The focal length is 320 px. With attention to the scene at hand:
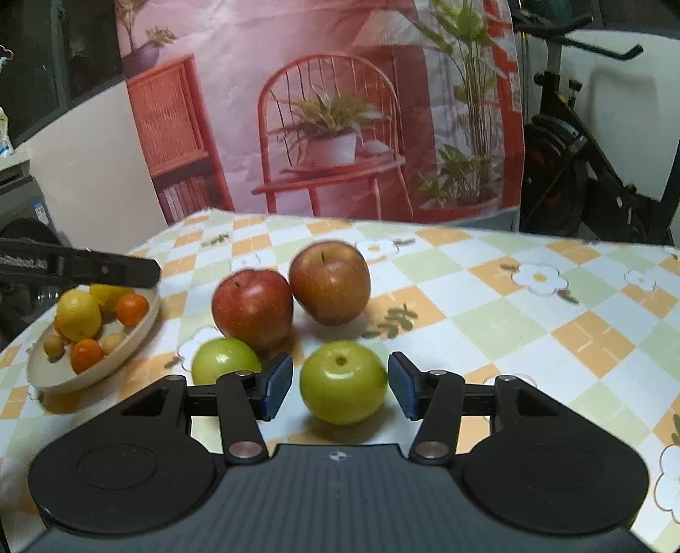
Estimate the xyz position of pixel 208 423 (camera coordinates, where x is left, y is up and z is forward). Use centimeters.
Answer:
(8.2, -9.0, 17.4)

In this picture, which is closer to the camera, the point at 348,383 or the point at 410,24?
the point at 348,383

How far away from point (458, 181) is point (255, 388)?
3.408 ft

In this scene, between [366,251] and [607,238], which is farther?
[607,238]

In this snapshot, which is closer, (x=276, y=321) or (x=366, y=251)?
(x=276, y=321)

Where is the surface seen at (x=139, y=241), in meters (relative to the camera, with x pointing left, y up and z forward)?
(0.799, 0.155, 1.091)

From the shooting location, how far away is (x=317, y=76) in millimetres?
723

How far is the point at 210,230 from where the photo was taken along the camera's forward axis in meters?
0.508

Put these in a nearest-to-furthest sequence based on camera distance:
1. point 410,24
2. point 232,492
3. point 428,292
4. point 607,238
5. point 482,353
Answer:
point 232,492, point 482,353, point 428,292, point 410,24, point 607,238

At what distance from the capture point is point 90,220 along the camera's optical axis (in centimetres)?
98.2

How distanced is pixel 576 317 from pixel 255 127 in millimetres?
816

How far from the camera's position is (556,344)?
0.589 feet

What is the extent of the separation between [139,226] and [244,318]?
1.153 meters

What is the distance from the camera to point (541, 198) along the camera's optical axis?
3.383 ft

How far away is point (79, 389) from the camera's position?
19.6 centimetres

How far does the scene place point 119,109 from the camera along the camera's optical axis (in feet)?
2.718

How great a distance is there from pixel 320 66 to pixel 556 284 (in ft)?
2.574

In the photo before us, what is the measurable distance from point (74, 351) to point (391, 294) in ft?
0.951

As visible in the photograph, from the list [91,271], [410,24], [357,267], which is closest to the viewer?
[91,271]

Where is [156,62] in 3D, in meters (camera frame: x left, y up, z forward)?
(0.477, 0.571, 0.580)

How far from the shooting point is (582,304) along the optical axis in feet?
0.671

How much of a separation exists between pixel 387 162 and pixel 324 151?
195 millimetres

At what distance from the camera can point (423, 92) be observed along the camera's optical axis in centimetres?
80.4
